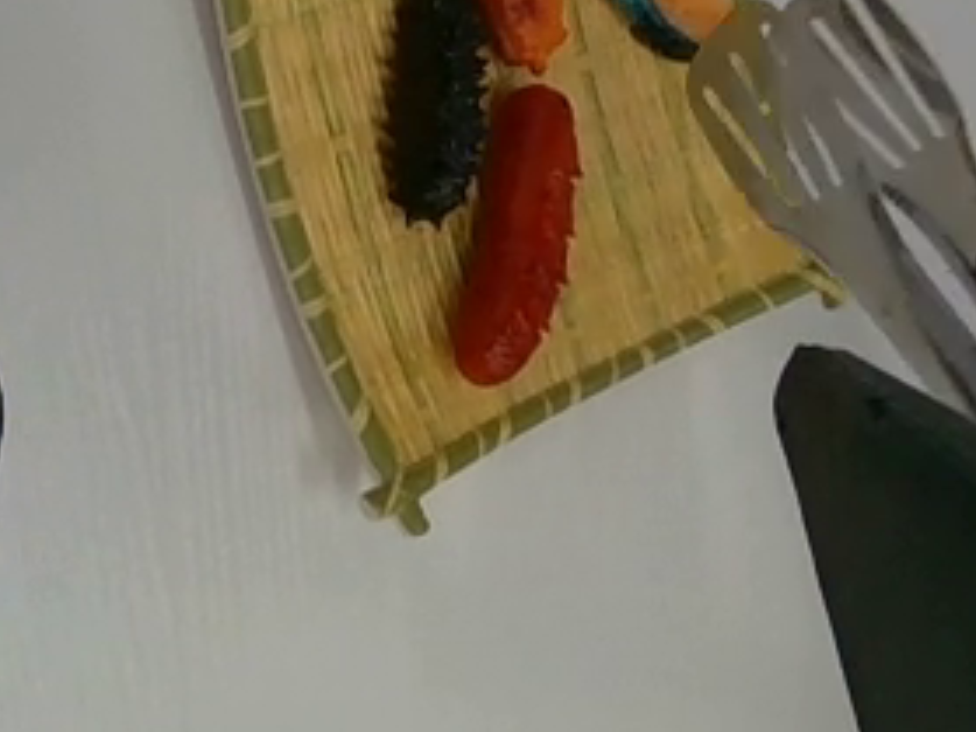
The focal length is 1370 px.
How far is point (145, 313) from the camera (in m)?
0.371
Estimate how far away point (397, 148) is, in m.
0.407
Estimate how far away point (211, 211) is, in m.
0.383
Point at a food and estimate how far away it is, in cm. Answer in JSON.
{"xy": [522, 236], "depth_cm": 41.5}
